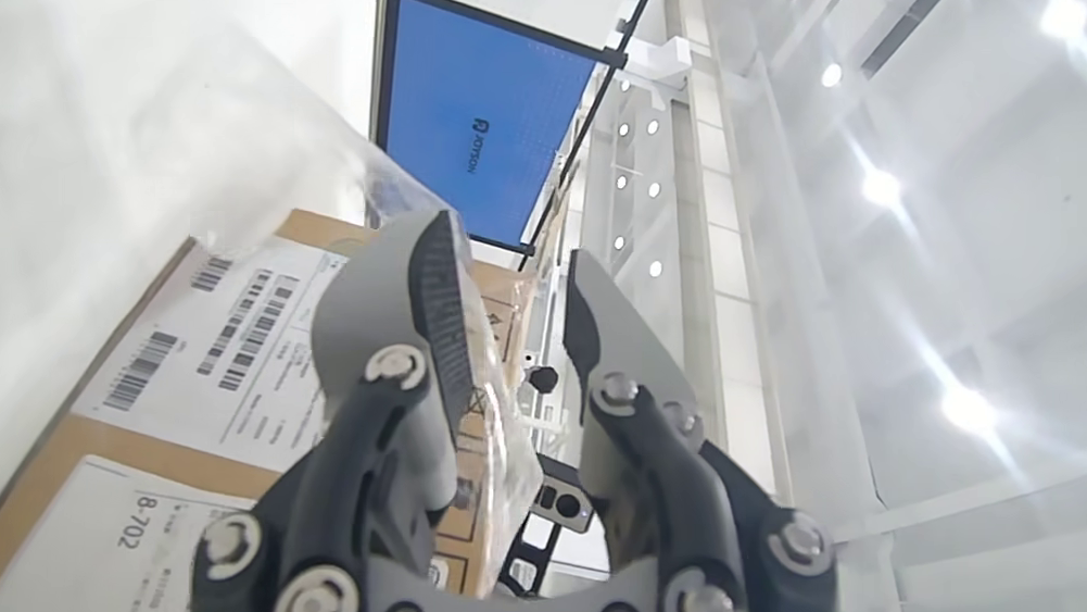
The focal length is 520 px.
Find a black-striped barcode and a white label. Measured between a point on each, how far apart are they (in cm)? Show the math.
Black-striped barcode: at (138, 372), depth ≈ 18.7 cm
White label: at (215, 369), depth ≈ 19.6 cm
Difference in the image plane ≈ 2.5 cm
Depth difference = 19.6 - 18.7 = 0.9 cm
Straight-line distance = sqrt(difference in the image plane^2 + depth difference^2) = sqrt(2.5^2 + 0.9^2) = 2.7 cm
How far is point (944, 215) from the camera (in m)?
4.187
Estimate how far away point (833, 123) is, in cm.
533.1
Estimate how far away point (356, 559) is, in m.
0.066
